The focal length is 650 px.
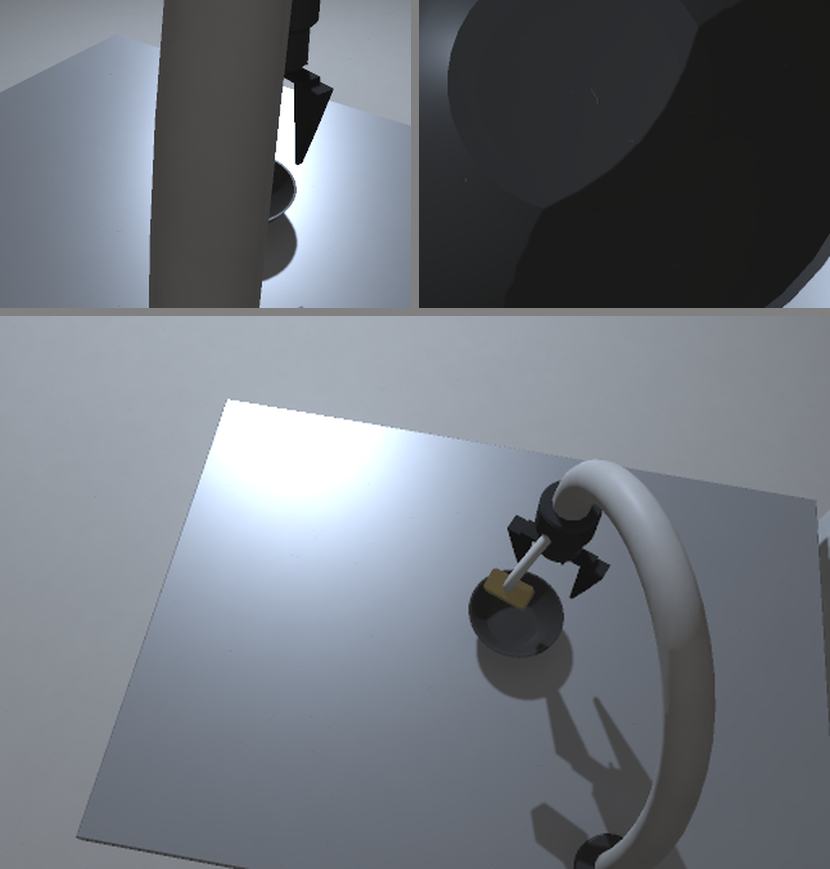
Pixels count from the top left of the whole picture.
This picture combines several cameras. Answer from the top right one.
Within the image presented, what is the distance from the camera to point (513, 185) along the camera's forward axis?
0.191 metres

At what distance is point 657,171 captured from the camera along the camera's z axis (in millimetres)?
190

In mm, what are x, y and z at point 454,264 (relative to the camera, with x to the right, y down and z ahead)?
(-48, 31, 179)

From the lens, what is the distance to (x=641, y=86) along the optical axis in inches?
7.14

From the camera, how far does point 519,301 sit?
0.181m

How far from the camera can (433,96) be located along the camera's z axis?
17.9cm

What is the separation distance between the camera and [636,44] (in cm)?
17.7

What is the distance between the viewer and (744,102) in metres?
0.177

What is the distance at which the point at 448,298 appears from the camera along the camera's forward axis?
0.174m

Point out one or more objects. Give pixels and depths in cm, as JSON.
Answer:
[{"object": "bowl", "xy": [578, 87], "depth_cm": 18.1}]
